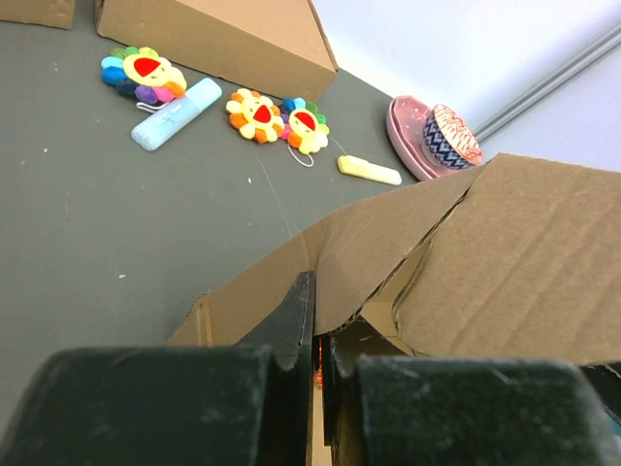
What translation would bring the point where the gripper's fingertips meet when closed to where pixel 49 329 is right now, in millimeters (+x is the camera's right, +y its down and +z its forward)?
(-156, 37, 69)

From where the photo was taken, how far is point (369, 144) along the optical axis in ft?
1.866

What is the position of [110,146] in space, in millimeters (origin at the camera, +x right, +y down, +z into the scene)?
(-164, -70, 300)

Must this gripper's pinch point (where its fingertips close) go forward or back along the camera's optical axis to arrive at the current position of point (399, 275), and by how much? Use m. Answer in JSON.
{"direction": "back", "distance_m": 0.055}

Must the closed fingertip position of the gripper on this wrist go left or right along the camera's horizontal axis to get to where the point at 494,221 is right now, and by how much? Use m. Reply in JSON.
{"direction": "right", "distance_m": 0.040}

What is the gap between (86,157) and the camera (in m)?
0.283

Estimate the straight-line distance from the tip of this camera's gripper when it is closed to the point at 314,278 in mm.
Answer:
19

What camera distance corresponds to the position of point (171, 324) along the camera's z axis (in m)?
0.263

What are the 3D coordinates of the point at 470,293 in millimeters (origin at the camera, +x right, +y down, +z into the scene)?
(34, 13, 82)

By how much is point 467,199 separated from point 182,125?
311mm

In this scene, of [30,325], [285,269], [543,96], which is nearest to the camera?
[285,269]

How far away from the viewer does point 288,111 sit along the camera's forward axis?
45.1cm

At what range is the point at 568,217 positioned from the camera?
0.078 metres

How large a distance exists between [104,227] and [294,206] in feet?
0.610

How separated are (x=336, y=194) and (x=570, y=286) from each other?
1.281 ft

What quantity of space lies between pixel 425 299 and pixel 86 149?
292 mm

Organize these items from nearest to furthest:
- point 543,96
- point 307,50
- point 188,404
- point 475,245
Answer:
point 188,404, point 475,245, point 307,50, point 543,96

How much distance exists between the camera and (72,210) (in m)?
0.258

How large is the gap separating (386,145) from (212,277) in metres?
0.399

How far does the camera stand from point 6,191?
0.784 ft

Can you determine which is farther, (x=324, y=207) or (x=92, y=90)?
(x=324, y=207)

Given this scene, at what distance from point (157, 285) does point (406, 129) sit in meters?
0.491

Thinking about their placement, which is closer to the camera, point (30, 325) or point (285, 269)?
point (285, 269)

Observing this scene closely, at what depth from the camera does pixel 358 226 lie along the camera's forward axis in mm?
120

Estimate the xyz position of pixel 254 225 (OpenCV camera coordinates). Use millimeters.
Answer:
(-56, -7, 353)

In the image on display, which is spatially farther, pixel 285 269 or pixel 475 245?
pixel 285 269

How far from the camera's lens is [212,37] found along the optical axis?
380 mm
